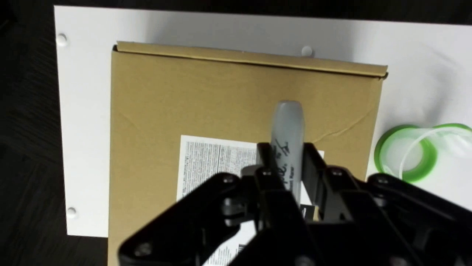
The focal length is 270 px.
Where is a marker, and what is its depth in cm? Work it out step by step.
Pixel: (289, 121)
Edge pixels: (272, 151), (302, 153)
Apparent size = √((302 - 272)² + (153 - 151)²) = 30 px
True size ≈ 1.8 cm
Depth = focal length × true size / apparent size = 270 × 1.8 / 30 = 16.2 cm
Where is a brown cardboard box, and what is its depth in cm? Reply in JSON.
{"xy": [190, 91], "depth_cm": 25.0}
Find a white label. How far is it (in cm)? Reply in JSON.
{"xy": [212, 156], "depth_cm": 26.0}
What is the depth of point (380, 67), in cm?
24.4
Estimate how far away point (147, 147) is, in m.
0.259
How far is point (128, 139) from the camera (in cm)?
25.9
